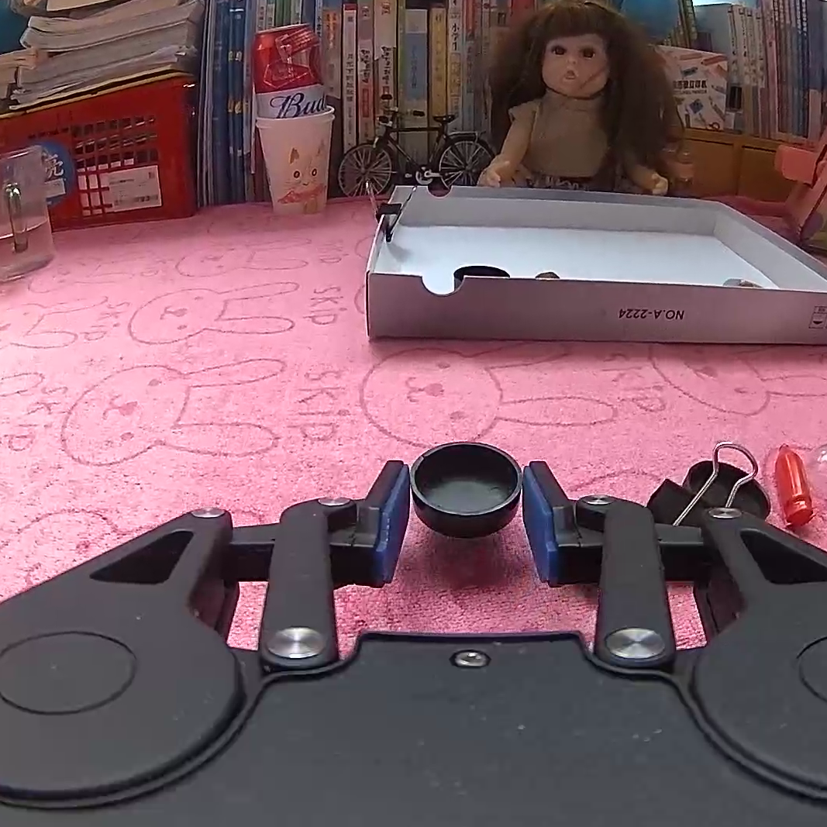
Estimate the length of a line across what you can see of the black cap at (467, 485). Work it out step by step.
Actual size ~ 2.9 cm
Opposite edges: (467, 442), (467, 539)
Apparent size = 539 - 442 = 97 px
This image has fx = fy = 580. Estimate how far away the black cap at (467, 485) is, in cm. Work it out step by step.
Depth = focal length * actual size / apparent size = 580 * 2.9 / 97 = 17.3 cm
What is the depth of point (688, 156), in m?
0.581
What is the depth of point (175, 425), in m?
0.221
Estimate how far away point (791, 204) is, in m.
0.563
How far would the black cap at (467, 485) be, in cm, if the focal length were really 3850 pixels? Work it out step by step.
Depth = focal length * actual size / apparent size = 3850 * 2.9 / 97 = 115.1 cm
